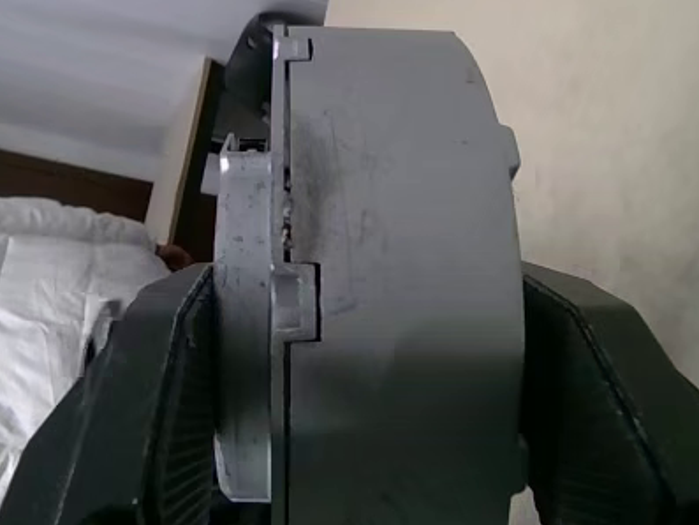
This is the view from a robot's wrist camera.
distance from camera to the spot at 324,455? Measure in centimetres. Close to 7.8 centimetres.
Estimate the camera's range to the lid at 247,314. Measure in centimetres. 8.3 centimetres, roughly.
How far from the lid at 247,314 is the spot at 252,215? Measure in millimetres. Roughly 13 millimetres.
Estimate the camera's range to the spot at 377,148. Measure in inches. Maybe 3.3 inches.
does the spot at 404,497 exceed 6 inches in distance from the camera no
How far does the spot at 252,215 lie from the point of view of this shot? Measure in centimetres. Somewhere near 8.6 centimetres.
